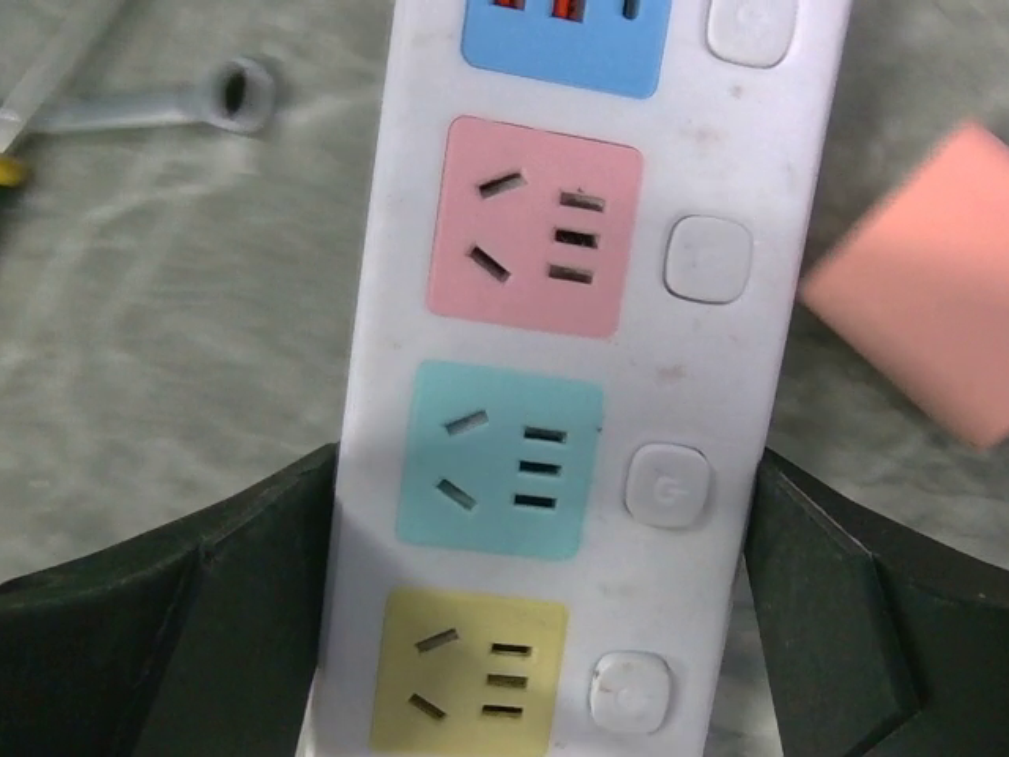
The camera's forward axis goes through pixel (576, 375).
What are the camera-frame x, y, z coordinates of the peach adapter, in centimeters? The axes are x right, y down, z forward. 6.8, -1.4, 11.3
